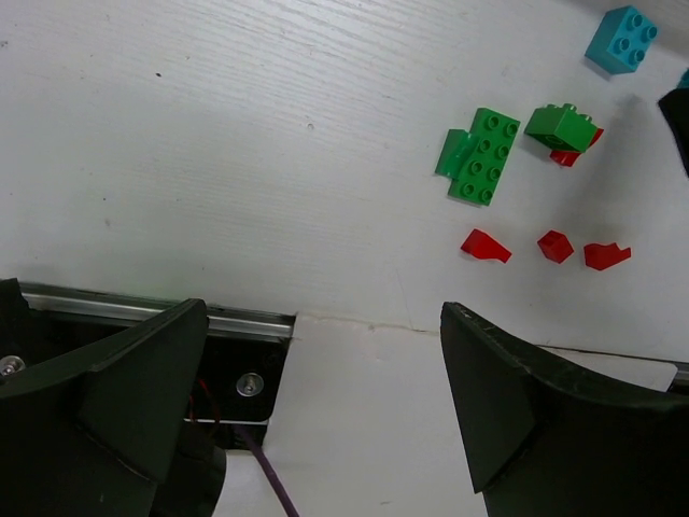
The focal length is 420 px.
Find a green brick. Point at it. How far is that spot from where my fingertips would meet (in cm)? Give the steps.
Where the fingertips would meet: at (321, 310), depth ≈ 14.9 cm
Green brick: at (563, 129), depth ≈ 28.4 cm
Forward = object depth - fingertip depth = 28.4 - 14.9 = 13.5 cm
Right of the fingertips ≈ 16.0 cm
Down from the fingertips ≈ -10.7 cm
Straight-line distance = √(forward² + right² + down²) = √(13.5² + 16.0² + (-10.7)²) = 23.5 cm
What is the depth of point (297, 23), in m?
0.25
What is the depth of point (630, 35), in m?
0.29
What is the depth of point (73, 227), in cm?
25.8
